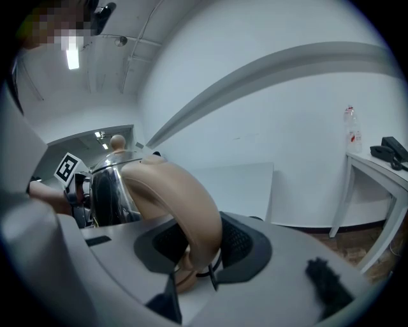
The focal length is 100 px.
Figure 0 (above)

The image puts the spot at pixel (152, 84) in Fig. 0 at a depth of 130.5 centimetres.
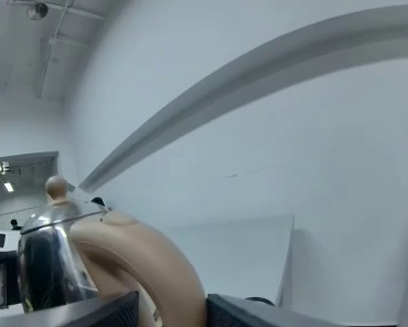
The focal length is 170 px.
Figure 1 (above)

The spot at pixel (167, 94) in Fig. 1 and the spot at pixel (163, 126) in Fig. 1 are 25.8 centimetres apart.
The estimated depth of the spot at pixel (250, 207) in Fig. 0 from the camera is 26.2 centimetres.
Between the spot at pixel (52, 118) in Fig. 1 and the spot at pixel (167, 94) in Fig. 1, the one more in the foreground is the spot at pixel (167, 94) in Fig. 1.
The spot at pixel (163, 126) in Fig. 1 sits 115.0 centimetres from the camera.
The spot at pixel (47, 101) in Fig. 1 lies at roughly 193.6 centimetres from the camera.
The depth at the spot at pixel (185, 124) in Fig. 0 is 118.5 centimetres.
